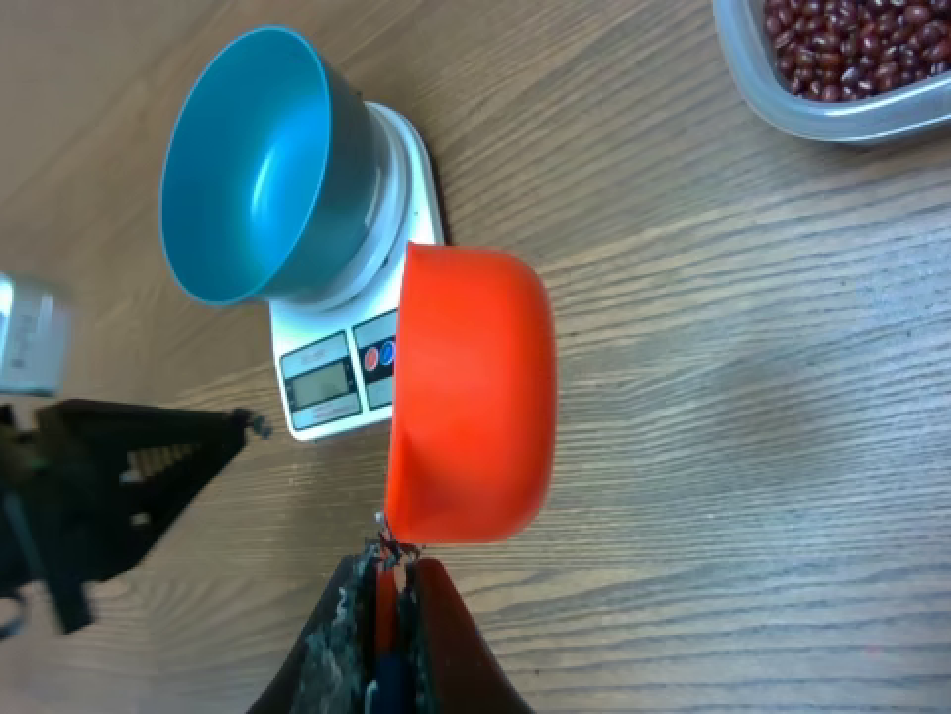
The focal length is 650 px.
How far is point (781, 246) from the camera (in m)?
0.28
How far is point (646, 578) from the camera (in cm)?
30.6
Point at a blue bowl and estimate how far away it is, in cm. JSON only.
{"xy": [268, 177], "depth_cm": 45.6}
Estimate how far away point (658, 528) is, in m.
0.30
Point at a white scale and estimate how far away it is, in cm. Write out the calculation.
Location: (335, 350)
Opposite edges: (307, 439), (402, 118)
Apparent size = sqrt((402 - 307)^2 + (439 - 118)^2) = 335 px
Actual size ≈ 22.2 cm
Distance = focal length * actual size / apparent size = 650 * 22.2 / 335 = 43.1 cm
